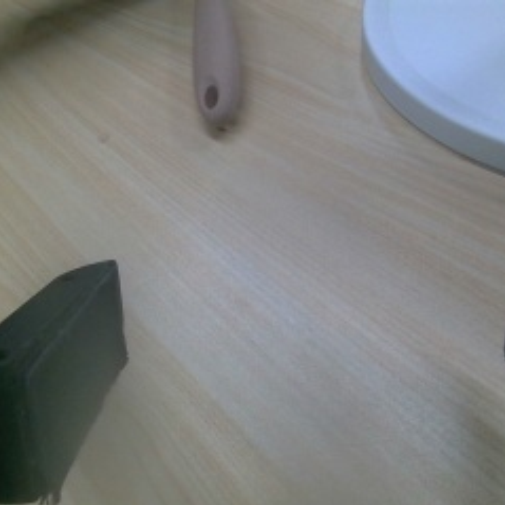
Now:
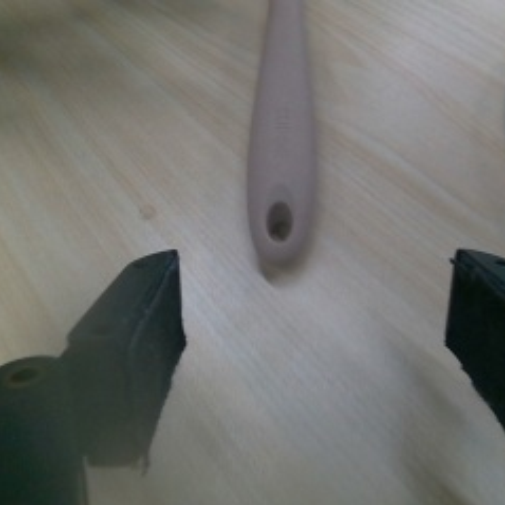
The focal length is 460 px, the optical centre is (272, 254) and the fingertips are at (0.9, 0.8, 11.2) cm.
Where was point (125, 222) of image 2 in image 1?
[88, 146]
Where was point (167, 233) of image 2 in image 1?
[118, 147]
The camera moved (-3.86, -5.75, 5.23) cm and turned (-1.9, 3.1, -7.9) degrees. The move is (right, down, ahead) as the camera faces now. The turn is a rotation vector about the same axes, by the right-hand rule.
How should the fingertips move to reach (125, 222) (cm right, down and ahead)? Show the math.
Match in image 1: (88, 146)
Lens distortion: small
Without the rotation = (88, 146) rotated by (1.9, -3.1, 7.9) degrees = (75, 100)
Shift in y = 100 − 222 = -122 px
Pixels from centre = 100 − 254 = -154 px
Depth = (focal length × move down − pixels from centre × move ahead) ÷ shift = (460 × (-5.75) − (-154) × 5.23) ÷ (-122) = (-2645 − (-805.42)) ÷ (-122) = -1839.58 ÷ (-122) = 15.1 cm
Right of the camera = (x − centre x) × depth ÷ focal length = (125 − 272) × 15.1 ÷ 460 = -4.8 cm
Down from the camera = (y − centre y) × depth ÷ focal length = (222 − 254) × 15.1 ÷ 460 = -1.1 cm
From the fingertips = (right, down, depth) − fingertips = (-4.8, -1.1, 15.1) − (0.9, 0.8, 11.2) = (-5.7, -1.9, 3.9) cm
Would the fingertips close on that exact spot? no
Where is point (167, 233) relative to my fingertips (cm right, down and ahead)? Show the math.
Match in image 1: (118, 147)
Lens distortion: small
Without the rotation = (118, 147) rotated by (1.9, -3.1, 7.9) degrees = (106, 106)
Shift in y = 106 − 233 = -127 px
Pixels from centre = 106 − 254 = -148 px
Depth = (focal length × move down − pixels from centre × move ahead) ÷ shift = (460 × (-5.75) − (-148) × 5.23) ÷ (-127) = (-2645 − (-774.04)) ÷ (-127) = -1870.96 ÷ (-127) = 14.7 cm
Right of the camera = (x − centre x) × depth ÷ focal length = (167 − 272) × 14.7 ÷ 460 = -3.4 cm
Down from the camera = (y − centre y) × depth ÷ focal length = (233 − 254) × 14.7 ÷ 460 = -0.7 cm
From the fingertips = (right, down, depth) − fingertips = (-3.4, -0.7, 14.7) − (0.9, 0.8, 11.2) = (-4.3, -1.5, 3.5) cm
Would the fingertips close on that exact spot? no
